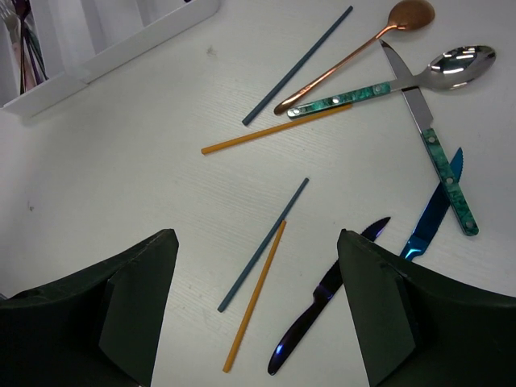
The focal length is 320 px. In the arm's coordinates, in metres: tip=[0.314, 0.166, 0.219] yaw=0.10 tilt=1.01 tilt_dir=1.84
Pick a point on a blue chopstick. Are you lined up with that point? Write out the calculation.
Blue chopstick: at (262, 246)
Spot straight below the gripper: (310, 234)
Error right in the image: about -0.055 m
Error up in the image: about -0.013 m
Image right, in the arm's axes = (cos(yaw), sin(yaw)) = (cos(0.10), sin(0.10)) = (0.995, 0.100)
Image up, in the arm's axes = (-sin(yaw), cos(yaw)) = (-0.100, 0.995)
Move = error right * image right + error up * image up = -0.055 * (0.995, 0.100) + (-0.013) * (-0.100, 0.995) = (-0.053, -0.018) m
Goal = tip + move = (0.314, 0.166) + (-0.053, -0.018) = (0.261, 0.148) m
Distance to move = sqrt((-0.053)^2 + (-0.018)^2) = 0.056 m
Lined up (within 0.02 m)? 0.056 >= 0.02, so no
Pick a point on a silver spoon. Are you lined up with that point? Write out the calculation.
Silver spoon: at (450, 72)
Spot straight below the gripper: (310, 234)
Error right in the image: about 0.147 m
Error up in the image: about 0.160 m
Image right, in the arm's axes = (cos(yaw), sin(yaw)) = (cos(0.10), sin(0.10)) = (0.995, 0.100)
Image up, in the arm's axes = (-sin(yaw), cos(yaw)) = (-0.100, 0.995)
Move = error right * image right + error up * image up = 0.147 * (0.995, 0.100) + 0.160 * (-0.100, 0.995) = (0.130, 0.174) m
Goal = tip + move = (0.314, 0.166) + (0.130, 0.174) = (0.444, 0.340) m
Distance to move = sqrt(0.130^2 + 0.174^2) = 0.217 m
Lined up (within 0.02 m)? 0.217 >= 0.02, so no
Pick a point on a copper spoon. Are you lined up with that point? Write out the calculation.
Copper spoon: at (409, 15)
Spot straight below the gripper: (310, 234)
Error right in the image: about 0.116 m
Error up in the image: about 0.236 m
Image right, in the arm's axes = (cos(yaw), sin(yaw)) = (cos(0.10), sin(0.10)) = (0.995, 0.100)
Image up, in the arm's axes = (-sin(yaw), cos(yaw)) = (-0.100, 0.995)
Move = error right * image right + error up * image up = 0.116 * (0.995, 0.100) + 0.236 * (-0.100, 0.995) = (0.092, 0.246) m
Goal = tip + move = (0.314, 0.166) + (0.092, 0.246) = (0.406, 0.412) m
Distance to move = sqrt(0.092^2 + 0.246^2) = 0.263 m
Lined up (within 0.02 m)? 0.263 >= 0.02, so no
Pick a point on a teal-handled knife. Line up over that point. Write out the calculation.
Teal-handled knife: at (414, 98)
Spot straight below the gripper: (310, 234)
Error right in the image: about 0.117 m
Error up in the image: about 0.144 m
Image right, in the arm's axes = (cos(yaw), sin(yaw)) = (cos(0.10), sin(0.10)) = (0.995, 0.100)
Image up, in the arm's axes = (-sin(yaw), cos(yaw)) = (-0.100, 0.995)
Move = error right * image right + error up * image up = 0.117 * (0.995, 0.100) + 0.144 * (-0.100, 0.995) = (0.102, 0.155) m
Goal = tip + move = (0.314, 0.166) + (0.102, 0.155) = (0.416, 0.321) m
Distance to move = sqrt(0.102^2 + 0.155^2) = 0.186 m
Already lined up (within 0.02 m)? 0.186 >= 0.02, so no
